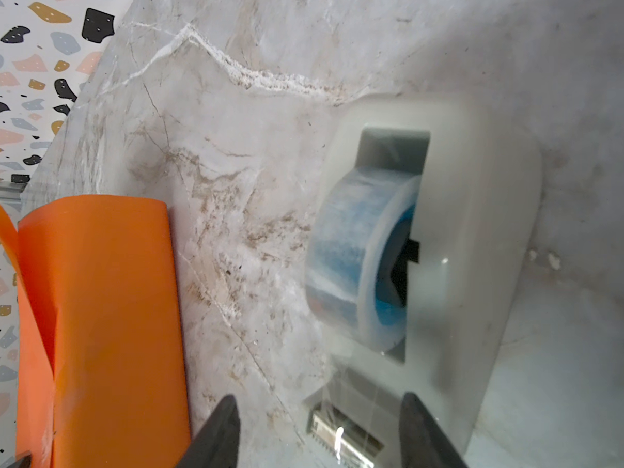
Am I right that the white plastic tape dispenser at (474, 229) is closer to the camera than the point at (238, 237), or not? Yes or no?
yes
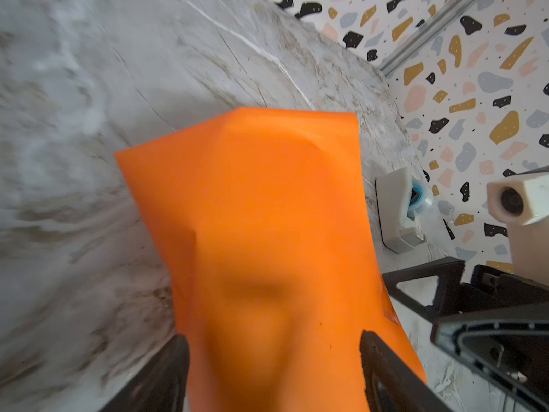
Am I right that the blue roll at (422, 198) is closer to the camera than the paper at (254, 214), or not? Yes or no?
no
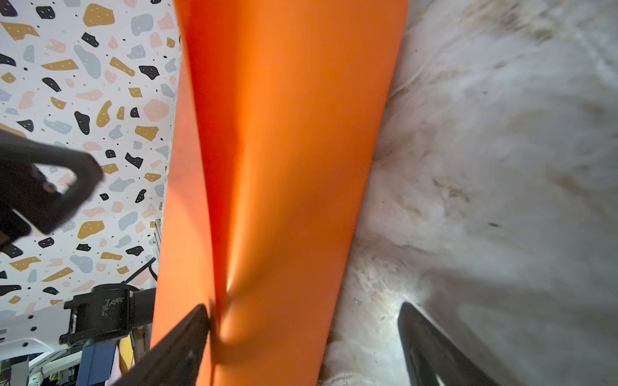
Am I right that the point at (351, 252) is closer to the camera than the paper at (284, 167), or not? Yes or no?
no
